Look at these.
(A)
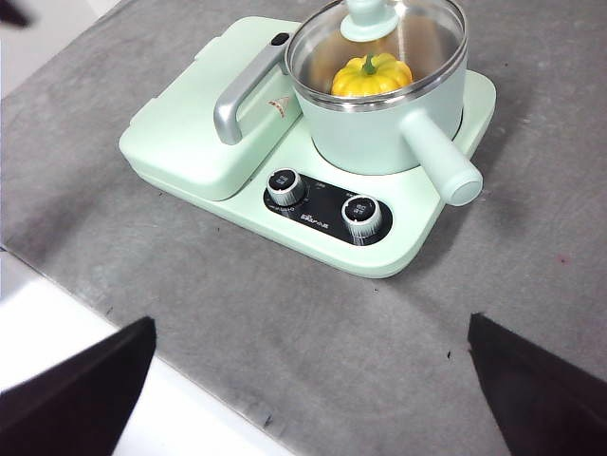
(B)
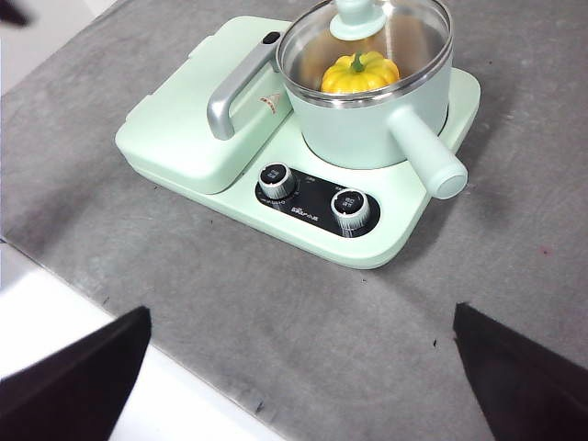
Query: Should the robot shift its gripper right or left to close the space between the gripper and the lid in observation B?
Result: Right
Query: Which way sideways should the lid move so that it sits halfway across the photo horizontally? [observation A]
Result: Left
